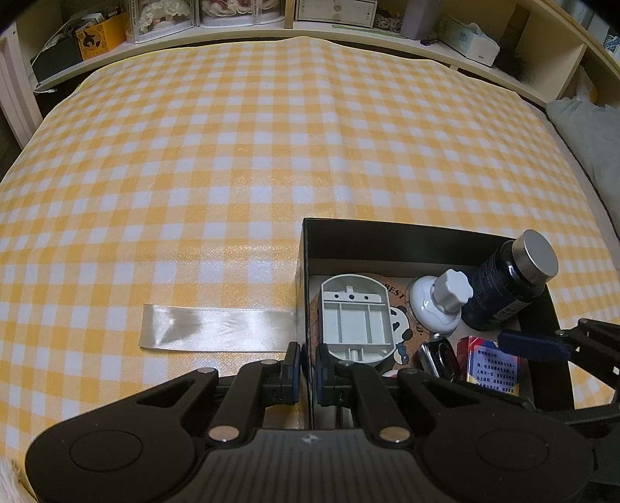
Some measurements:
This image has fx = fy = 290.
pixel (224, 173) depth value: 25 centimeters
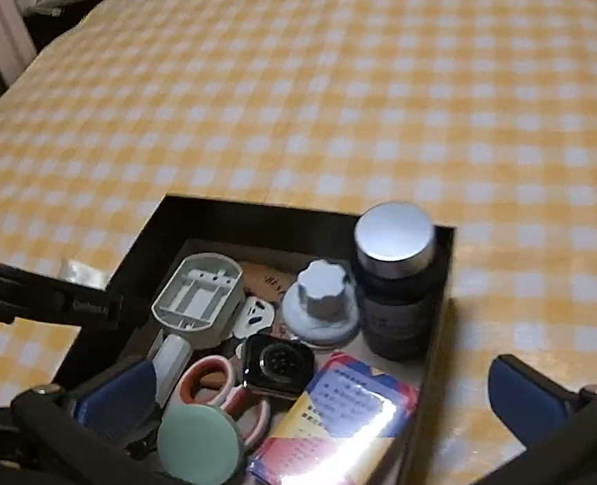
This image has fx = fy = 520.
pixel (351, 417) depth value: 27 centimeters
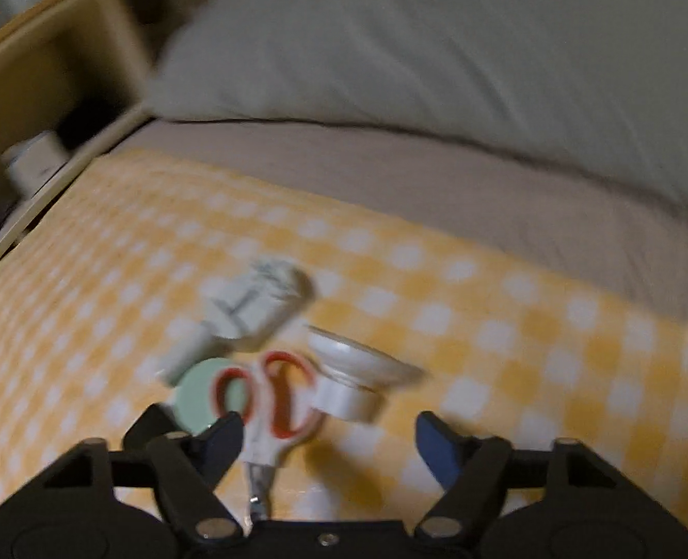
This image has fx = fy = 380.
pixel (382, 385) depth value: 19 centimeters
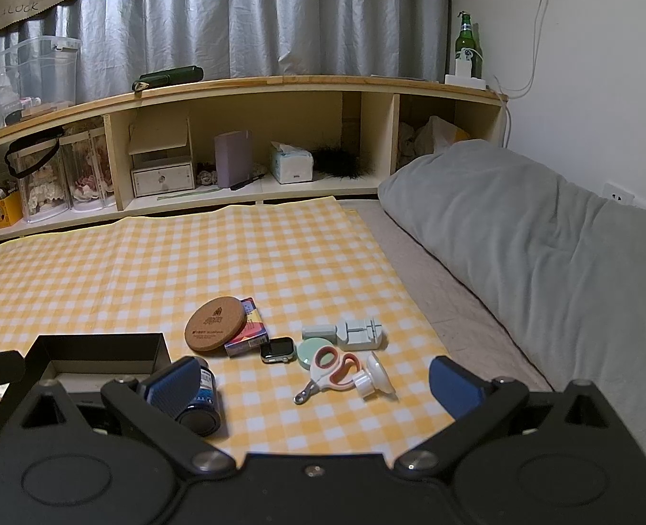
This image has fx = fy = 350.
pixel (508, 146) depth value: 86 centimeters
